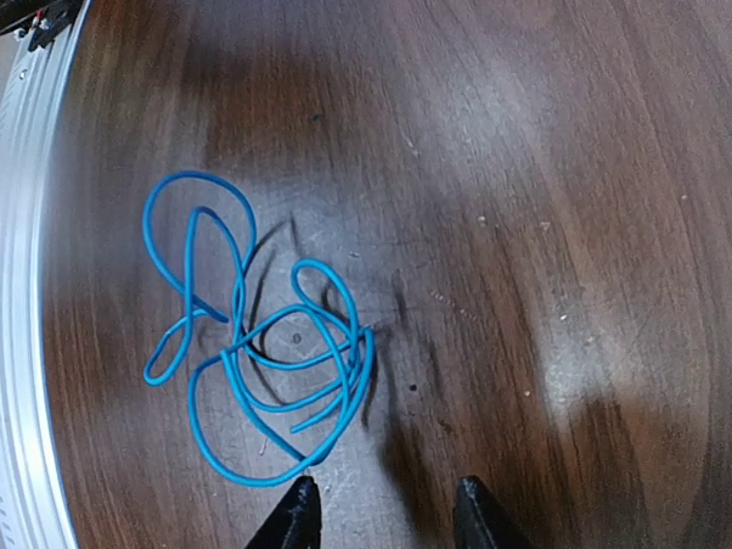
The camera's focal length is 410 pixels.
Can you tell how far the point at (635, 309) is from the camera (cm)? 9.6 centimeters
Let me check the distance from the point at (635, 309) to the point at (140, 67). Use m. 0.245 meters
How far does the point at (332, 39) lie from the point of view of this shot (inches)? 5.5 inches
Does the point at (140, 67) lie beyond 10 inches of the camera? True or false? false
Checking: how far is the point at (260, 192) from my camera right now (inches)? 5.5 inches
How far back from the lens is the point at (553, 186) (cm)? 10.8 centimeters
